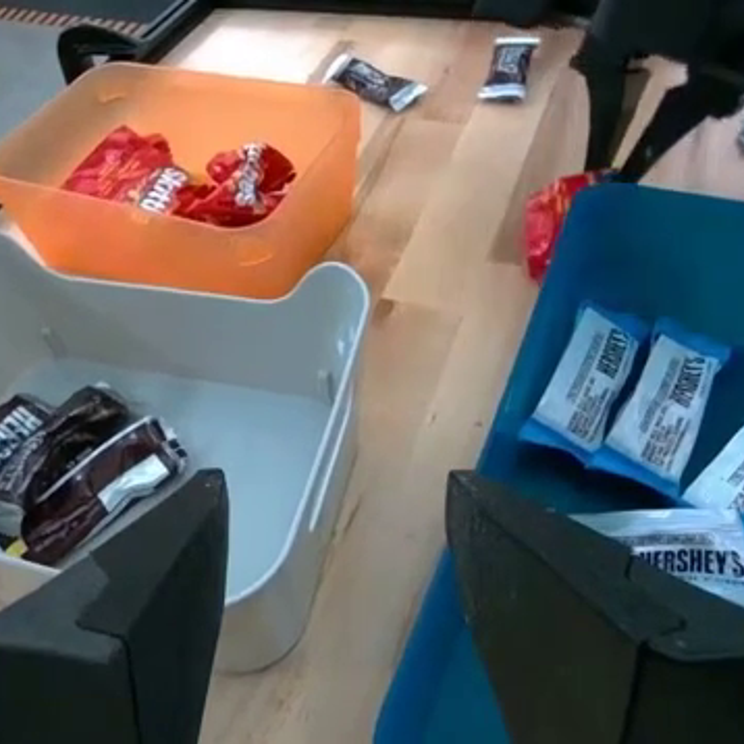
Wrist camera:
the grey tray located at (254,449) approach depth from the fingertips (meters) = 0.17
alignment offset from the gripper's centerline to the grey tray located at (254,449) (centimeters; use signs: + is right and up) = [-2, -7]
